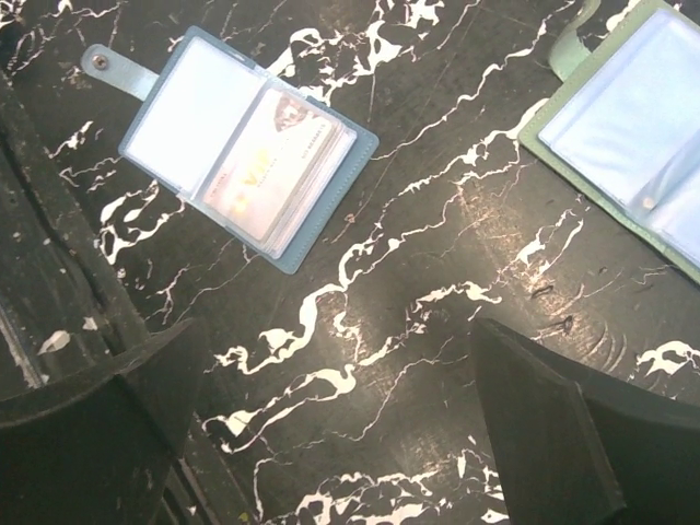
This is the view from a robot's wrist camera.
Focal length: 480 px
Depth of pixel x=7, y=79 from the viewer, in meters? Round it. Roughly 0.37 m
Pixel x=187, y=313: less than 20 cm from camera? No
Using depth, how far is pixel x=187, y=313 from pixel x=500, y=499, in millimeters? Roughly 229 mm
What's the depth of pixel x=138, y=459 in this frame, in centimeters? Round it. Roughly 10 cm
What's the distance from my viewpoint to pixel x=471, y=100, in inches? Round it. Roughly 11 in
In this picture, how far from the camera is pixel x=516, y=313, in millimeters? Roughly 275 mm
